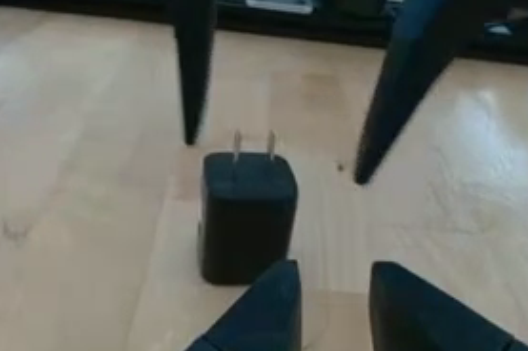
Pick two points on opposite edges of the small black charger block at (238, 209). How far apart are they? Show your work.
Real size ≈ 3.1 cm
Endpoints: (203, 209), (294, 209)
Size in the image = 294 - 203 = 91 px
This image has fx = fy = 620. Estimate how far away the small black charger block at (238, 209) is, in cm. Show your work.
Depth = focal length * real size / size in the image = 620 * 3.1 / 91 = 21.1 cm
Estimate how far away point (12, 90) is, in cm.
33.6
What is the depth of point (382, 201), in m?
0.285
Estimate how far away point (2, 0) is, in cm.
45.5
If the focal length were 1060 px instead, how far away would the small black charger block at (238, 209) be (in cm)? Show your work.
Depth = focal length * real size / size in the image = 1060 * 3.1 / 91 = 36.1 cm
